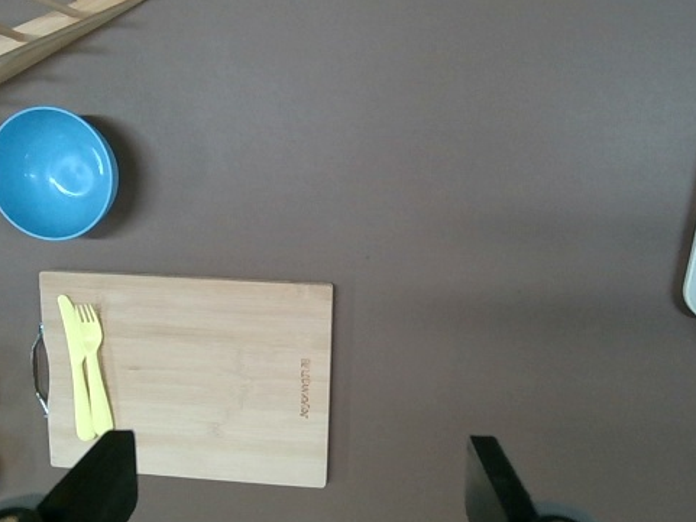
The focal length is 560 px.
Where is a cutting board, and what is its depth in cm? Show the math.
Location: (214, 365)
Endpoints: (49, 372), (328, 385)
Span in the image = √((328 − 49)² + (385 − 372)²) = 279 px
Actual span ≈ 32.5 cm
Distance from the camera = focal length × actual span / span in the image = 560 × 32.5 / 279 = 65.2 cm
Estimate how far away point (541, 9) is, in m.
0.557
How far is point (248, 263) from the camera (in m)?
0.619
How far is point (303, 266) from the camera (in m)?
0.615
